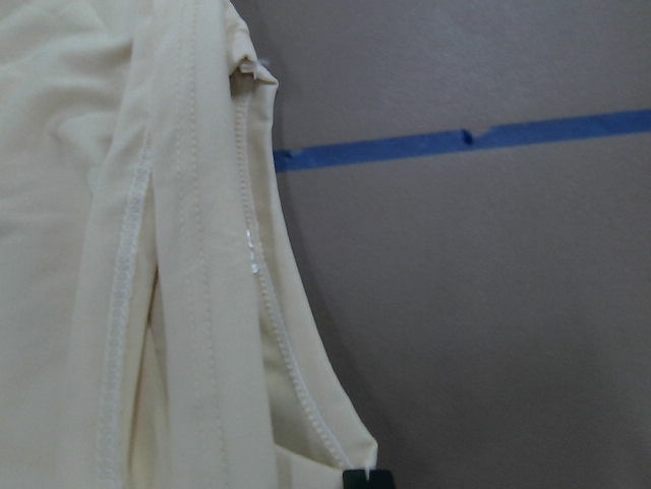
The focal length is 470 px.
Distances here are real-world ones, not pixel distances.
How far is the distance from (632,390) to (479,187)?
0.094m

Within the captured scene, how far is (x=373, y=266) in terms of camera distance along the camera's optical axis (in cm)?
19.1

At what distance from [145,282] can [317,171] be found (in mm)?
85

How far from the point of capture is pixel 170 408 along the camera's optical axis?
6.60 inches

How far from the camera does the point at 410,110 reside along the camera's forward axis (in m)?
0.204

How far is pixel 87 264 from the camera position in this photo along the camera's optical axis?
7.81 inches

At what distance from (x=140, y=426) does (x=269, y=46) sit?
0.171m

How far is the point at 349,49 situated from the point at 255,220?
3.55 inches

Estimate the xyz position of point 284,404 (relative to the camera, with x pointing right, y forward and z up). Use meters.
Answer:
(-0.015, 0.170, -0.059)

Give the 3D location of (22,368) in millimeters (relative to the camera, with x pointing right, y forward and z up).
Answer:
(-130, 201, -54)

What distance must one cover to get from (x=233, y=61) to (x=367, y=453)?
16.7cm

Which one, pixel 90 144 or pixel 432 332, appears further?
pixel 90 144

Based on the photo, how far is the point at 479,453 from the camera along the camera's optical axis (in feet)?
0.563

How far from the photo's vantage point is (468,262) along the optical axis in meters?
0.188

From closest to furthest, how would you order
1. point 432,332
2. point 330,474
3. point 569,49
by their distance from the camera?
point 330,474, point 432,332, point 569,49

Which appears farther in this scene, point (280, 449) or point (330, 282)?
point (330, 282)

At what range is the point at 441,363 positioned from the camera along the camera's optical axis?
0.589 ft

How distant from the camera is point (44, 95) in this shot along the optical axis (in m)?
0.221

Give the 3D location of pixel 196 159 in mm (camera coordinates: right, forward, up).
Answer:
(-52, 187, 33)

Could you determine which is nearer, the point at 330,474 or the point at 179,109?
the point at 330,474

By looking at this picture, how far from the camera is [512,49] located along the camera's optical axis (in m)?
0.206

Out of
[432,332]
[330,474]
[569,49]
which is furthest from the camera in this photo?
[569,49]

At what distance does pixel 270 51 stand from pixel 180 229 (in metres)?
0.095
